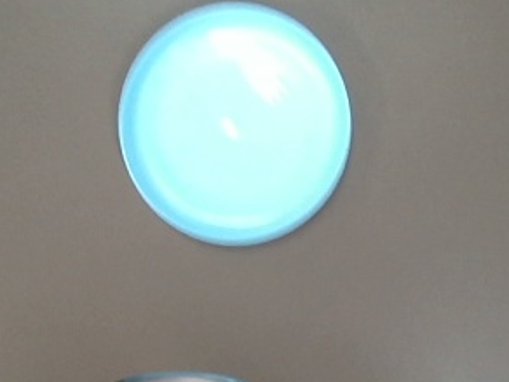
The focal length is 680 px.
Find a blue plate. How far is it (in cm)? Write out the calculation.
Pixel: (232, 105)
Edges: (234, 4), (234, 245)
Size in pixels = 245 − 4 = 241 px
Real size ≈ 19.1 cm
Depth = focal length × real size ÷ size in pixels = 680 × 19.1 ÷ 241 = 53.9 cm
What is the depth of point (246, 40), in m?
0.54
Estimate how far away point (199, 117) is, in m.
0.56
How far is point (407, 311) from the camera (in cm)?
57.6
